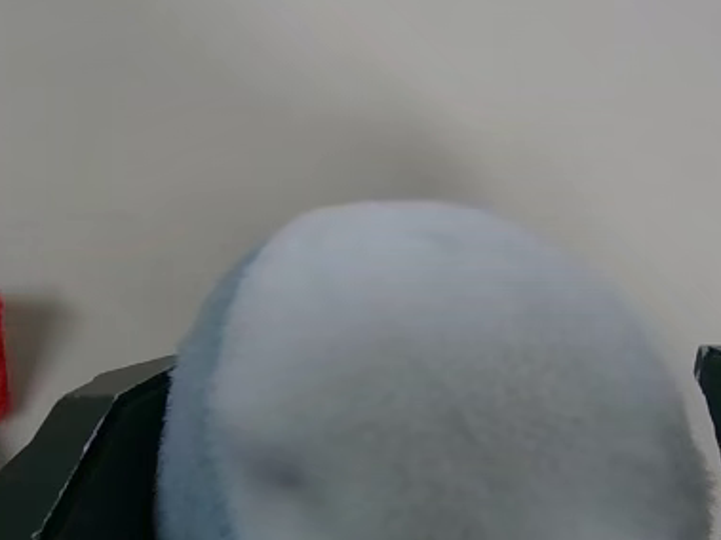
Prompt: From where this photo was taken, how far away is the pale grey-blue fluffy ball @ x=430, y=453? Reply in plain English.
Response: Roughly 72 mm.

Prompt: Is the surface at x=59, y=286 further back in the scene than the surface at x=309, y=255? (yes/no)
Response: yes

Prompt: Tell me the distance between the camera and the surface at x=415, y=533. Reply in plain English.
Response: It's about 69 mm away.

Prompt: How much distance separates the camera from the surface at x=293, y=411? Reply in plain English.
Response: About 74 mm from the camera.

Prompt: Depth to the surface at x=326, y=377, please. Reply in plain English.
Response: Roughly 76 mm.

